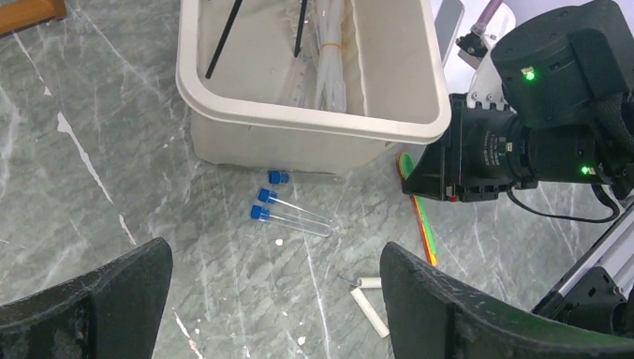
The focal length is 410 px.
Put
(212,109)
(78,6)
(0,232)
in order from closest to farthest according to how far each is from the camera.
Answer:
1. (212,109)
2. (0,232)
3. (78,6)

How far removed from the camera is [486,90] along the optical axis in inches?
14.79

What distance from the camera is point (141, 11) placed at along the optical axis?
432 mm

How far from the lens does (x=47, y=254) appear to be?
317 millimetres

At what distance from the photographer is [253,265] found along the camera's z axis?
37.9cm

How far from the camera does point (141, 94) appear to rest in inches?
15.69

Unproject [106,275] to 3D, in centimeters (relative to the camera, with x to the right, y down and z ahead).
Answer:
(-5.4, 2.5, 9.9)

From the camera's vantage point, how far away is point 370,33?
455 mm

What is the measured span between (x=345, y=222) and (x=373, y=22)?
0.220m

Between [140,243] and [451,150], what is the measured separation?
0.295 metres

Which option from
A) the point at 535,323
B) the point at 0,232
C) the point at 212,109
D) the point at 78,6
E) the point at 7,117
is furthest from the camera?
the point at 78,6

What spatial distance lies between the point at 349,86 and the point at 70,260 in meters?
0.335

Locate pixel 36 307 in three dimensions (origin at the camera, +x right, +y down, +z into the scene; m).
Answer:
(-0.058, 0.026, 0.078)

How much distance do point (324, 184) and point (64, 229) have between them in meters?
0.252

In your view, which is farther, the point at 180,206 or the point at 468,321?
the point at 180,206

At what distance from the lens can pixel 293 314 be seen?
376 mm

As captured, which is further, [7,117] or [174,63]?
[174,63]

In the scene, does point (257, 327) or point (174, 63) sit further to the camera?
point (174, 63)

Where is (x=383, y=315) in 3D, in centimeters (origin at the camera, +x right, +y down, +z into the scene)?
(6.7, 13.8, 41.0)

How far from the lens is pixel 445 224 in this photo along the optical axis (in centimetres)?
48.1

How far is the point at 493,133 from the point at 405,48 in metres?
0.113

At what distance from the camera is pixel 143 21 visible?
0.428m

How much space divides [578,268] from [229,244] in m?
0.451
